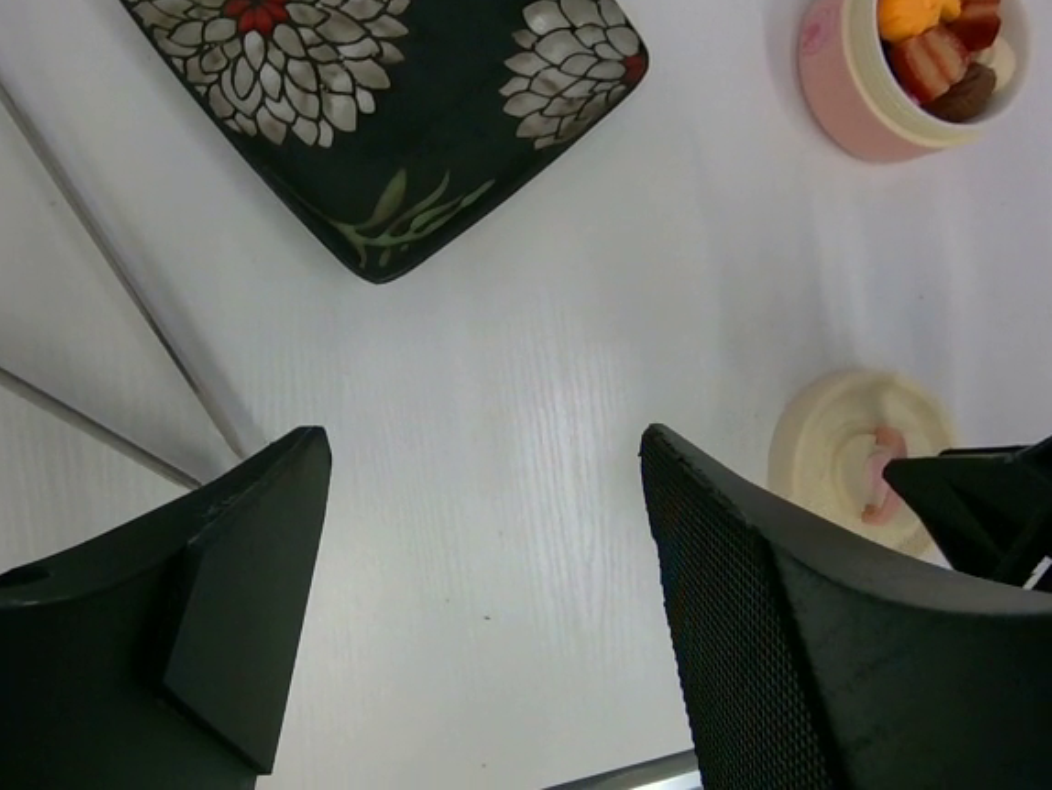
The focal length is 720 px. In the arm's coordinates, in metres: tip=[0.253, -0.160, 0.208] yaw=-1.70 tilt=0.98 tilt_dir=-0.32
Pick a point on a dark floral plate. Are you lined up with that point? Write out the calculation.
Dark floral plate: pixel (398, 65)
Where the gripper would land if it went straight down: (369, 425)
Error right in the image ≈ 0.011 m
Error up in the image ≈ 0.172 m
Image right, in the arm's axes = (cos(yaw), sin(yaw)) = (cos(-1.70), sin(-1.70)) = (-0.129, -0.992)
Image up, in the arm's axes = (-sin(yaw), cos(yaw)) = (0.992, -0.129)
Move = error right × image right + error up × image up = 0.011 × (-0.129, -0.992) + 0.172 × (0.992, -0.129) = (0.169, -0.033) m
New position = tip + move = (0.253, -0.160) + (0.169, -0.033) = (0.422, -0.193) m
Length of the move = √(0.169² + (-0.033)²) = 0.172 m
Lined up (within 0.02 m)? 0.172 ≥ 0.02, so no
